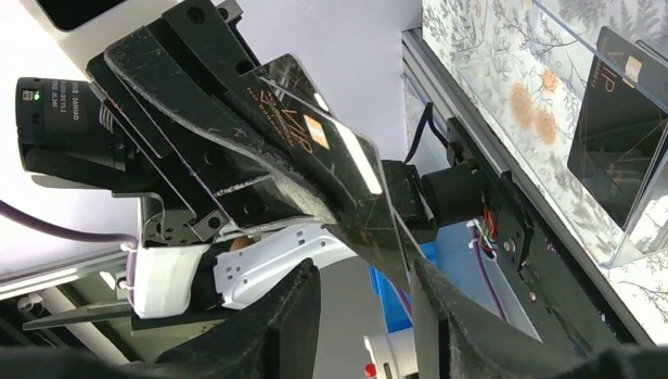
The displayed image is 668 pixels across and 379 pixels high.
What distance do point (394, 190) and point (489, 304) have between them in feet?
0.821

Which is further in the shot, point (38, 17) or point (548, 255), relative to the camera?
point (548, 255)

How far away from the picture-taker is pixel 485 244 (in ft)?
1.837

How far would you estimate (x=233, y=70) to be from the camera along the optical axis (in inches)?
8.30

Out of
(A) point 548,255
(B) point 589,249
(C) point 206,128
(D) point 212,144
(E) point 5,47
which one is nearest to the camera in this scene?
(C) point 206,128

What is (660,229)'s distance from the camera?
20.2 centimetres

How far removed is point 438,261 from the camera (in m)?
0.837

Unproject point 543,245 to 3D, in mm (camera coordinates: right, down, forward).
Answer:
(190, 51, 410)

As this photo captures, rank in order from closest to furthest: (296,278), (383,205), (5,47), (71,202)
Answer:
(296,278)
(383,205)
(5,47)
(71,202)

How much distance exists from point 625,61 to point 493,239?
340mm

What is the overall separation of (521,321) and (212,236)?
15.72 inches

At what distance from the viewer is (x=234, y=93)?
0.206m

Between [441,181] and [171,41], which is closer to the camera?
[171,41]

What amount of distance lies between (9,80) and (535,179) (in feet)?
2.189

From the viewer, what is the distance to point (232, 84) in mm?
208

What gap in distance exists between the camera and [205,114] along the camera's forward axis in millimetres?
200

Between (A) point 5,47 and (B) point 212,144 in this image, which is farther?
(A) point 5,47

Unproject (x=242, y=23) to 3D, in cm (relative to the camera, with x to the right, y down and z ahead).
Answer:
(-12.2, -22.3, 65.0)

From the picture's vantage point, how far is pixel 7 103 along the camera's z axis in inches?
26.44

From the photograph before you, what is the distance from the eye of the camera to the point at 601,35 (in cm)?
21.3

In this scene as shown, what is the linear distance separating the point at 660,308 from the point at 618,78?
16.2 cm

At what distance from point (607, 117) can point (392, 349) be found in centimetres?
67.9

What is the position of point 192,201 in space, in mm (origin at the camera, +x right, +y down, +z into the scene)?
(-71, 6, 241)
